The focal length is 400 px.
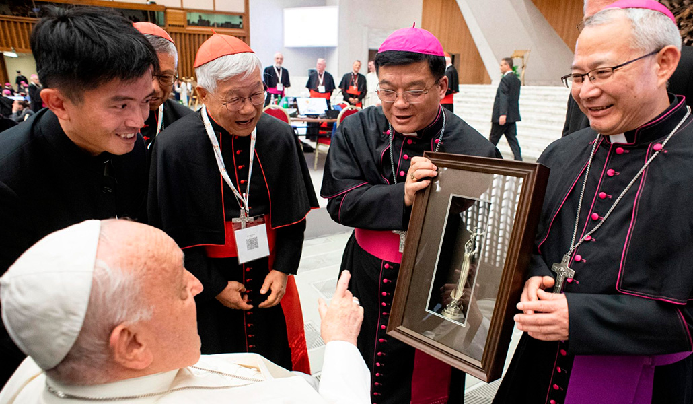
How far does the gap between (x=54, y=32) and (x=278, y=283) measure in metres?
1.27

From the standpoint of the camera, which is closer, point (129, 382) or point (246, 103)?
point (129, 382)

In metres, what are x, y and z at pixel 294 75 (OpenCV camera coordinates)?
(-2.22, -5.36, 17.16)

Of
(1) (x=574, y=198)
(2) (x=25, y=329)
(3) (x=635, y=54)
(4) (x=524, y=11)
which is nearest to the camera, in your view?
(2) (x=25, y=329)

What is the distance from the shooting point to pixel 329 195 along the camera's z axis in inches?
71.4

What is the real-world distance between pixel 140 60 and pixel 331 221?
3718 mm

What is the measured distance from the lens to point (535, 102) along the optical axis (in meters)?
10.6

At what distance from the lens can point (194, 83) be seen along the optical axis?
13.7m

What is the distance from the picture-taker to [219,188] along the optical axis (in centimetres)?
180

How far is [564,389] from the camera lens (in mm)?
1336

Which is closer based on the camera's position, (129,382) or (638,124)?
(129,382)

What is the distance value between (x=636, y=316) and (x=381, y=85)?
3.70 feet

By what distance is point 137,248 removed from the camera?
0.85m

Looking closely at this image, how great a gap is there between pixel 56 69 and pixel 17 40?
18.2 metres

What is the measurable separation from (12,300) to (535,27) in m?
16.4

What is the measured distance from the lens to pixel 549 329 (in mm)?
1175

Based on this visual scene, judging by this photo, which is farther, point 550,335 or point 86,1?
point 86,1

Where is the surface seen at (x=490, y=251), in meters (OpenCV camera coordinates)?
(0.44, 0.15, 1.23)

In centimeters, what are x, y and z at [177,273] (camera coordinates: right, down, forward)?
(-38, 16, 92)

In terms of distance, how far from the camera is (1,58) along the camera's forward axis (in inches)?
579

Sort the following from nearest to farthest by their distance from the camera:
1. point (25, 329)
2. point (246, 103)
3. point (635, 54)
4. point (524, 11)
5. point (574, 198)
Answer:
1. point (25, 329)
2. point (635, 54)
3. point (574, 198)
4. point (246, 103)
5. point (524, 11)

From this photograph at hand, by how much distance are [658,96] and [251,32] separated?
17.2 metres

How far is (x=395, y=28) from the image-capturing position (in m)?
16.4
